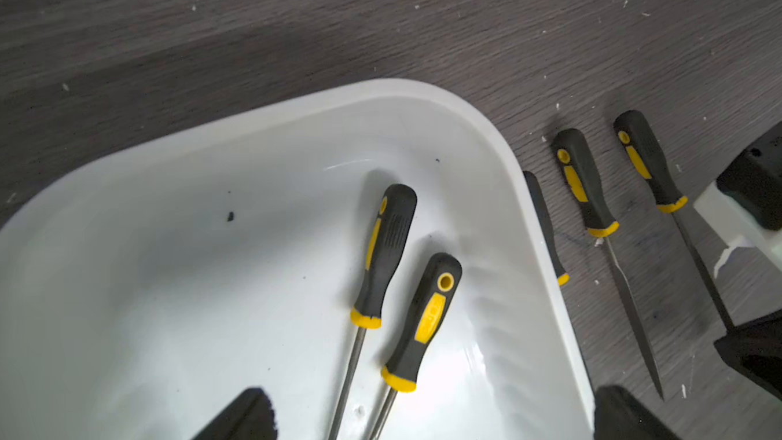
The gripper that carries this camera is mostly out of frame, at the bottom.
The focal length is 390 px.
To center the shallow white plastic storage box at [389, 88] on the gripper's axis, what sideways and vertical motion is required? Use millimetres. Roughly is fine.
Left 12 millimeters and up 60 millimeters.
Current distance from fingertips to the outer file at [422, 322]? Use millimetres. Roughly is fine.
About 80 millimeters.
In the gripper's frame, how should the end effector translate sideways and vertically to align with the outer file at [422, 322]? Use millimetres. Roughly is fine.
Left 1 millimeter and down 41 millimeters.
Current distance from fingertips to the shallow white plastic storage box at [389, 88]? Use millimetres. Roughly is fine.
About 86 millimeters.
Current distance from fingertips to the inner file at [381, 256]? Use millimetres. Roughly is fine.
About 77 millimeters.
